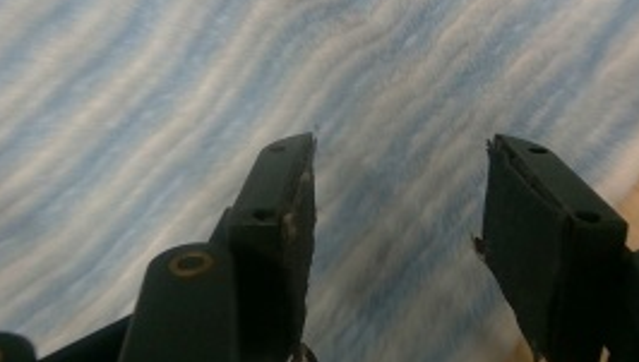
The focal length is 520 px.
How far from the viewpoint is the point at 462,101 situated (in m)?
0.111

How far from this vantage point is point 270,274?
0.076 metres

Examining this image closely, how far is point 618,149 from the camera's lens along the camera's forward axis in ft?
0.407

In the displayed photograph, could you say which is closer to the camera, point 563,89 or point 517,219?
point 517,219

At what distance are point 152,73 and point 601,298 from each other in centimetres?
10.6

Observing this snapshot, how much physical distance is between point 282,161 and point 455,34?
0.179 feet

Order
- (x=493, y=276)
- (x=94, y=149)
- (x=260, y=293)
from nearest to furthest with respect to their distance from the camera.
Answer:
(x=260, y=293)
(x=493, y=276)
(x=94, y=149)

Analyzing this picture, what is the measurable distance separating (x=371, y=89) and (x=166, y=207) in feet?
0.168

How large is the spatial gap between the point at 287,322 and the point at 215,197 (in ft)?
0.144

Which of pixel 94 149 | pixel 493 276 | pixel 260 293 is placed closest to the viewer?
pixel 260 293

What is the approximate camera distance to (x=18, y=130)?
12.7 centimetres

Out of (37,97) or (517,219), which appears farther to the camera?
(37,97)

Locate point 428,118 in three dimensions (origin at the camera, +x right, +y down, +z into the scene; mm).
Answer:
(24, -13, 110)

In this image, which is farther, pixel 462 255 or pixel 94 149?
pixel 94 149

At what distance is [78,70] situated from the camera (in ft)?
0.430

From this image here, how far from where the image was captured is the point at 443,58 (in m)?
0.115

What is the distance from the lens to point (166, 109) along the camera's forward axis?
0.123 metres

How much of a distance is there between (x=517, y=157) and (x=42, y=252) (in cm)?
9.6

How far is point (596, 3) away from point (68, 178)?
129 mm

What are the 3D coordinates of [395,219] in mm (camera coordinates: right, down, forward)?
(15, 8, 104)

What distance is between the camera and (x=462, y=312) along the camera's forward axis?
0.096m

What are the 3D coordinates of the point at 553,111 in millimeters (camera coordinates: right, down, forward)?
(51, -15, 110)

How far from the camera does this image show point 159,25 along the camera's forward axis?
0.131 metres
